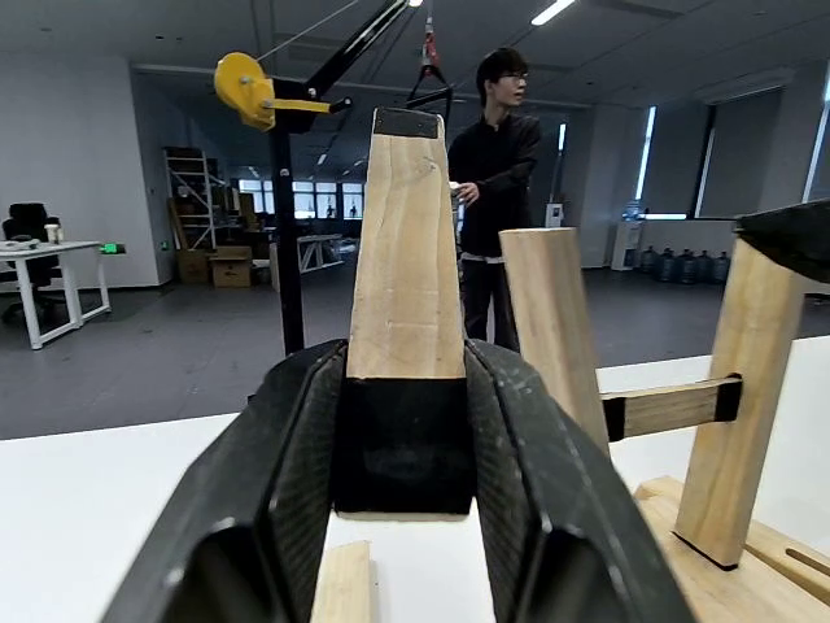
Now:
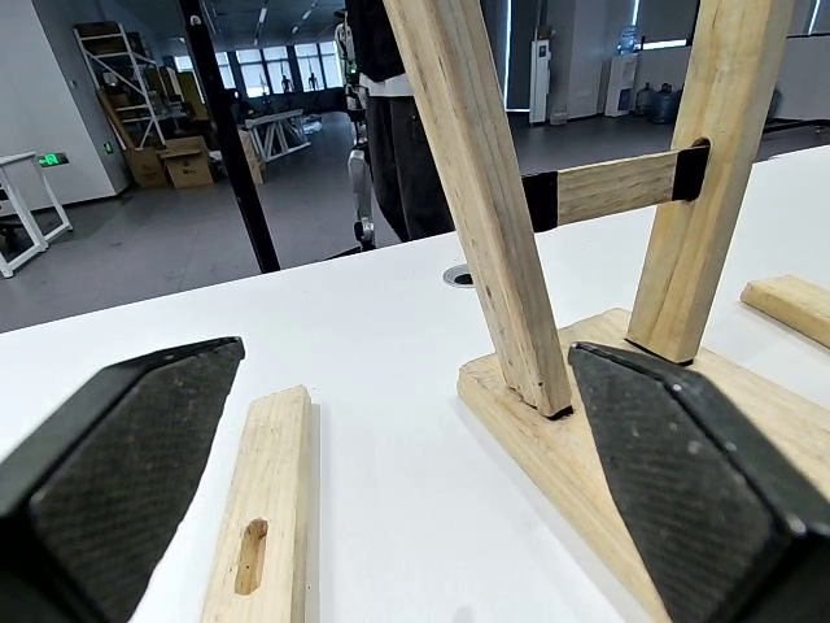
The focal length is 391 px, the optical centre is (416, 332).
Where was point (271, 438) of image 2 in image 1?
[343, 600]
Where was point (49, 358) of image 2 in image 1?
[115, 469]
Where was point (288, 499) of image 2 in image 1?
out of view
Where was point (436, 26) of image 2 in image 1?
[549, 305]
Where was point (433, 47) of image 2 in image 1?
[545, 316]
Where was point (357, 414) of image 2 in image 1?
[415, 579]
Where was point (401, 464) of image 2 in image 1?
out of view
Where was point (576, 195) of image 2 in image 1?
[639, 415]
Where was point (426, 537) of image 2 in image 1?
out of view
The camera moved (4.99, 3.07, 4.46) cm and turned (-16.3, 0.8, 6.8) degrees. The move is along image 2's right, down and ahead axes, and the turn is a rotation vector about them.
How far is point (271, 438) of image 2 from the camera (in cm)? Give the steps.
In image 1: (343, 600)
Lens distortion: small
With the camera's turn undone = (343, 600) rotated by (16.3, -0.8, -6.8) degrees = (369, 466)
Disparity in x = 369 - 271 = 98 px
Pixels from centre = 369 - 416 = -47 px
Depth = (focal length · move right - pixels from centre · move ahead) / disparity = (391 · 4.99 - (-47) · 4.46) / 98 = (1951.09 - (-209.62)) / 98 = 2160.71 / 98 = 22.0 cm
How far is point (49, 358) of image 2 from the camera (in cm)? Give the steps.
In image 1: (115, 469)
Lens distortion: small
With the camera's turn undone = (115, 469) rotated by (16.3, -0.8, -6.8) degrees = (138, 386)
Disparity in x = 138 - 49 = 89 px
Pixels from centre = 138 - 416 = -278 px
Depth = (focal length · move right - pixels from centre · move ahead) / disparity = (391 · 4.99 - (-278) · 4.46) / 89 = (1951.09 - (-1239.88)) / 89 = 3190.97 / 89 = 35.9 cm
